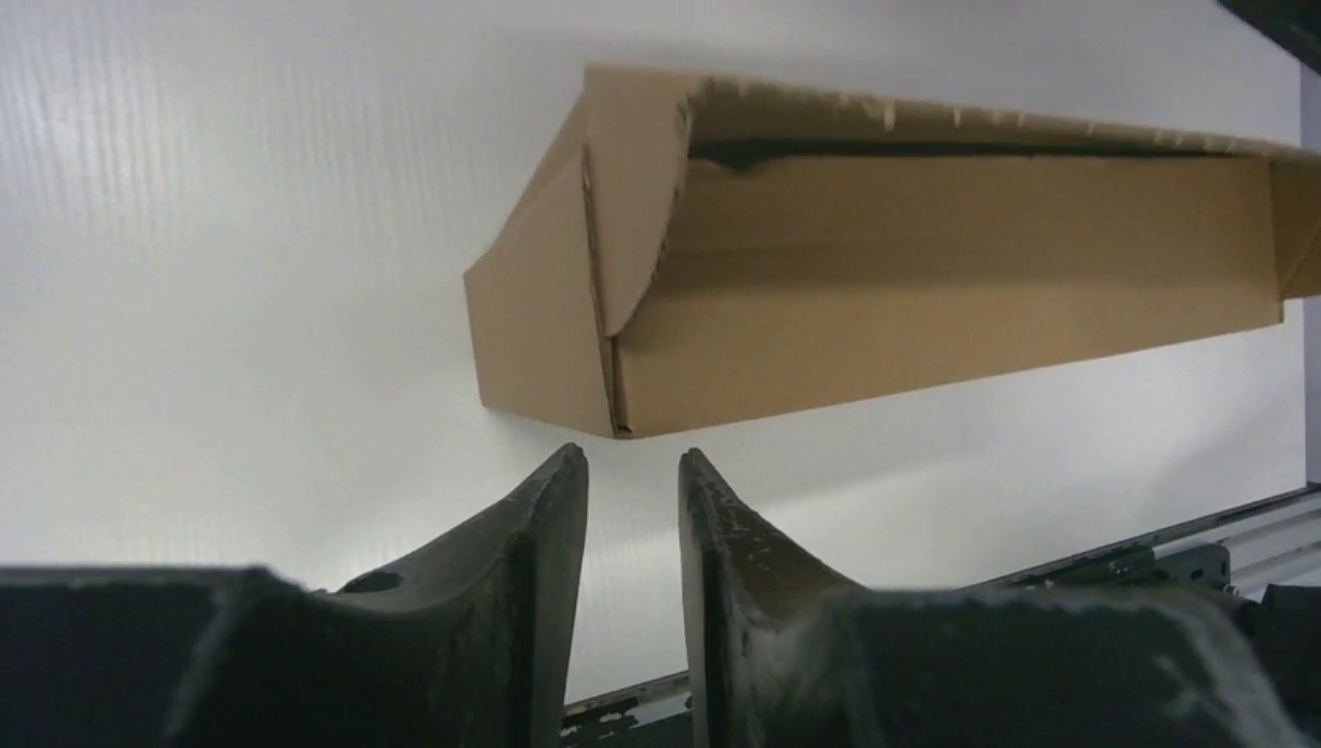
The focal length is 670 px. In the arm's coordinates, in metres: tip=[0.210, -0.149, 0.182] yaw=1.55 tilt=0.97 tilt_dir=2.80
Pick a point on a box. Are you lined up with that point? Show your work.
Box: pixel (782, 248)
Where the gripper would land if lowered vertically: (488, 420)
Offset right in the image ~ 0.029 m
Offset up in the image ~ 0.047 m
Image right, in the arm's axes = (cos(yaw), sin(yaw)) = (cos(1.55), sin(1.55)) = (0.021, 1.000)
Image up, in the arm's axes = (-sin(yaw), cos(yaw)) = (-1.000, 0.021)
Move = offset right * image right + offset up * image up = 0.029 * (0.021, 1.000) + 0.047 * (-1.000, 0.021) = (-0.046, 0.030) m
Goal = tip + move = (0.210, -0.149) + (-0.046, 0.030) = (0.164, -0.119) m
Distance to move = sqrt((-0.046)**2 + 0.030**2) = 0.055 m
Lined up (within 0.02 m)? 0.055 >= 0.02, so no
